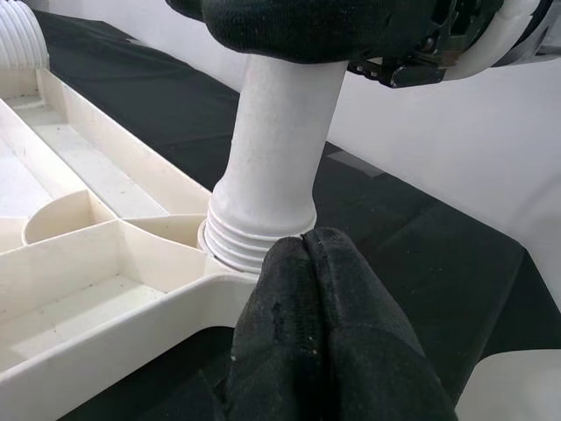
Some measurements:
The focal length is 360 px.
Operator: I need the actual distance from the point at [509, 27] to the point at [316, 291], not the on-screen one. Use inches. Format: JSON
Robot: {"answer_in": 4}
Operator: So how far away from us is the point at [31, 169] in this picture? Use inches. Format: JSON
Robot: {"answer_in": 9}
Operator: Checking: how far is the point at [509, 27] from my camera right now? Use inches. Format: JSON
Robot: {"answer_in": 4}
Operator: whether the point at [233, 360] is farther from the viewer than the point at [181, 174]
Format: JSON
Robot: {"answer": false}
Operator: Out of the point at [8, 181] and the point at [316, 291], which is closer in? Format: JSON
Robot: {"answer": "point at [316, 291]"}
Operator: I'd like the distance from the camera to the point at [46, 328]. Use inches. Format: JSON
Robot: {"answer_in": 6}
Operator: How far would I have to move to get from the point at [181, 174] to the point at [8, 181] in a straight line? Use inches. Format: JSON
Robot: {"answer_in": 4}
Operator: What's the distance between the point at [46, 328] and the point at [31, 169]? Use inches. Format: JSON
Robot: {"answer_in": 5}
